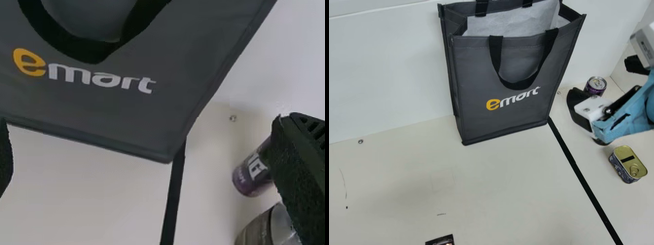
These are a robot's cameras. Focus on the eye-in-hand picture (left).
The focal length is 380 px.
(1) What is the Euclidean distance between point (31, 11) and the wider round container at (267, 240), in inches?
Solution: 14.5 in
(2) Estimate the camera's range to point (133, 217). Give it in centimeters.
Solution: 55.3 cm
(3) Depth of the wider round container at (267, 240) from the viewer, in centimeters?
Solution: 47.0 cm
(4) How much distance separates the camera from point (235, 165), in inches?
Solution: 24.9 in
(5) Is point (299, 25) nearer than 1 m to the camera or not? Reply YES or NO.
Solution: YES
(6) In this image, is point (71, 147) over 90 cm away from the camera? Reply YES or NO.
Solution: NO
